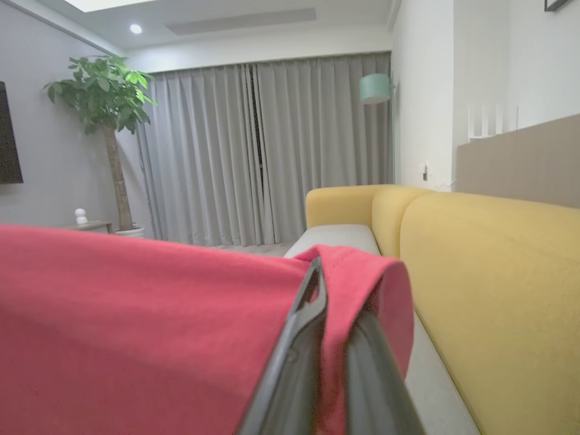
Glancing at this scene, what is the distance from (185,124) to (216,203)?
37.27 inches

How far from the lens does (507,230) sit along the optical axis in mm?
505

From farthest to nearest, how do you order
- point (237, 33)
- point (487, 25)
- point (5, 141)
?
point (237, 33) → point (5, 141) → point (487, 25)

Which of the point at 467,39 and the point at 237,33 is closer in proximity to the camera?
the point at 467,39

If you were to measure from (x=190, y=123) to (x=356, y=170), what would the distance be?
1962 mm

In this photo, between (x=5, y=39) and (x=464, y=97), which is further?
(x=5, y=39)

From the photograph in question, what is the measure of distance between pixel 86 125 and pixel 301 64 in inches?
86.05

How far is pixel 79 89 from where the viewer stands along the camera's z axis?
279.6 centimetres

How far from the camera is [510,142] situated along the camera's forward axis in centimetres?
93.9

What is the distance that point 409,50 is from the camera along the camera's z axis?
227.6 centimetres

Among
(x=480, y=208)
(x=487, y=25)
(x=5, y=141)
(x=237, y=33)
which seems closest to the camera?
(x=480, y=208)

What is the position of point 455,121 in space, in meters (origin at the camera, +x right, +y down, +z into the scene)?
(0.820, -0.481, 1.419)

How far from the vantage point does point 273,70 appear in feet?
11.16

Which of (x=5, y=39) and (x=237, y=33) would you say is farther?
(x=237, y=33)

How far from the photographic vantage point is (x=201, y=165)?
12.015ft

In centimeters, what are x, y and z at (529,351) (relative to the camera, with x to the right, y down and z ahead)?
(32.6, 18.2, 35.1)

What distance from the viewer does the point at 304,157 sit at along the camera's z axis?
11.296ft

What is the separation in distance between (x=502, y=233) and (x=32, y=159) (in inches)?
125.27

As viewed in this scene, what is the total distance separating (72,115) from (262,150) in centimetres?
174.2

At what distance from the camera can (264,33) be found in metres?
3.29

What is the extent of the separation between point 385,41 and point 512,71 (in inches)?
81.79

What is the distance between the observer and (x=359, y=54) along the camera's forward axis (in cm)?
316.4

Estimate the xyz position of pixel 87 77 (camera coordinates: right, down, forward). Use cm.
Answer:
(-174.3, -120.6, 285.6)
